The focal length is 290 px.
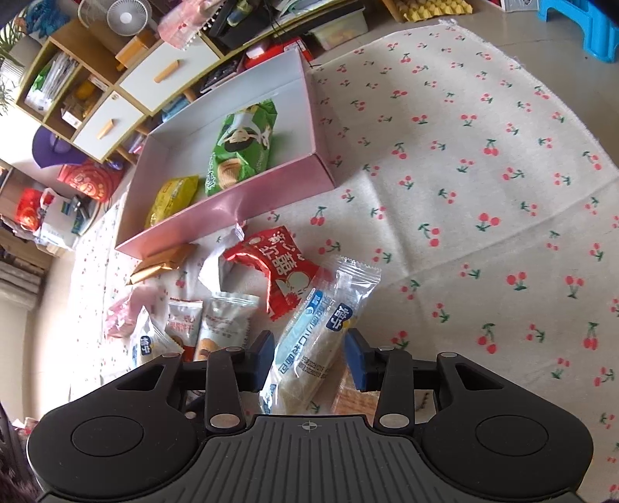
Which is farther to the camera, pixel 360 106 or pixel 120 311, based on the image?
pixel 120 311

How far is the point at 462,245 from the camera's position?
166 mm

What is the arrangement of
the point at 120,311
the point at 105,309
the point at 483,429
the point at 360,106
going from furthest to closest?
1. the point at 105,309
2. the point at 120,311
3. the point at 360,106
4. the point at 483,429

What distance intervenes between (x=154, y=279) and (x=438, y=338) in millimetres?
280

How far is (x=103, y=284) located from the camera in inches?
13.94

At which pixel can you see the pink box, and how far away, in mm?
(231, 216), 247 mm

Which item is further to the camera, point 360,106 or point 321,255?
point 360,106

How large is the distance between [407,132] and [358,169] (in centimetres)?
5.4

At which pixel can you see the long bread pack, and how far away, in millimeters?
(320, 336), 140 millimeters

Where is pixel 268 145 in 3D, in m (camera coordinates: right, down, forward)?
(-0.040, -0.115, 0.255)

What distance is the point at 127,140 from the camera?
1.028 metres

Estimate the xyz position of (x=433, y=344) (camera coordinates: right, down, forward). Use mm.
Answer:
(73, 46, 156)

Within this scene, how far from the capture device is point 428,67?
22.3cm

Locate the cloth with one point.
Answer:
(483, 174)

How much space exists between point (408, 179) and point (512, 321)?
123 mm

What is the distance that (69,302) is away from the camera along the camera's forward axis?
417 mm

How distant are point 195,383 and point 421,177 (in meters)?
0.192

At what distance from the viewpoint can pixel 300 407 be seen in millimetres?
139

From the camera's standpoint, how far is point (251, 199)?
0.745 feet

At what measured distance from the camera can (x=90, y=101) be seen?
815 millimetres
